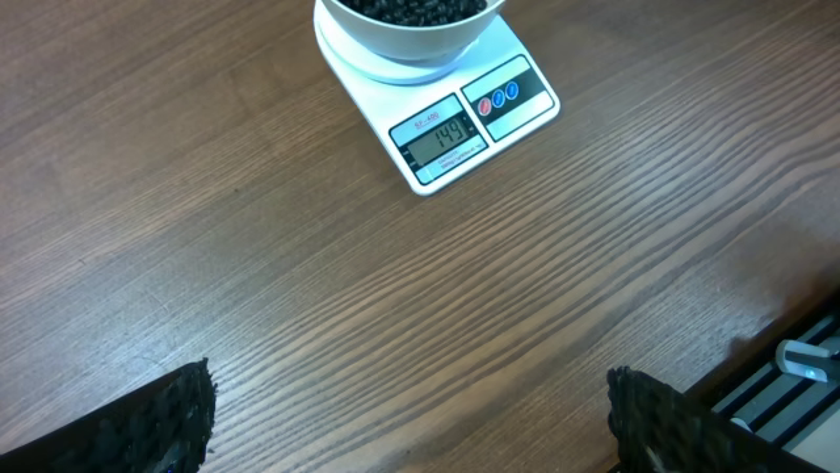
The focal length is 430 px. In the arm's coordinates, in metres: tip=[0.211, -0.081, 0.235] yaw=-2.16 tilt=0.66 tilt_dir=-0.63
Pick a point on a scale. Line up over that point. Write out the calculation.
Scale: at (450, 107)
Where the gripper would land: (409, 343)
Gap right in the image ≈ 0.032 m
Gap up in the image ≈ 0.191 m
Image right, in the arm's axes = (cos(yaw), sin(yaw)) = (cos(-2.16), sin(-2.16)) = (-0.556, -0.831)
Image up, in the arm's axes = (-sin(yaw), cos(yaw)) = (0.831, -0.556)
Move = gap right × image right + gap up × image up = 0.032 × (-0.556, -0.831) + 0.191 × (0.831, -0.556) = (0.141, -0.133) m
New position = tip + move = (0.211, -0.081) + (0.141, -0.133) = (0.352, -0.214) m
Distance to move = √(0.141² + (-0.133)²) = 0.194 m
Lined up already (within 0.02 m)? 0.194 ≥ 0.02, so no
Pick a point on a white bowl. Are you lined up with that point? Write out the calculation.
White bowl: at (410, 44)
Where the gripper would land: (409, 343)
Gap right in the image ≈ -0.003 m
Gap up in the image ≈ 0.204 m
Image right, in the arm's axes = (cos(yaw), sin(yaw)) = (cos(-2.16), sin(-2.16)) = (-0.556, -0.831)
Image up, in the arm's axes = (-sin(yaw), cos(yaw)) = (0.831, -0.556)
Move = gap right × image right + gap up × image up = -0.003 × (-0.556, -0.831) + 0.204 × (0.831, -0.556) = (0.171, -0.111) m
New position = tip + move = (0.211, -0.081) + (0.171, -0.111) = (0.382, -0.192) m
Distance to move = √(0.171² + (-0.111)²) = 0.204 m
Lined up (within 0.02 m)? 0.204 ≥ 0.02, so no
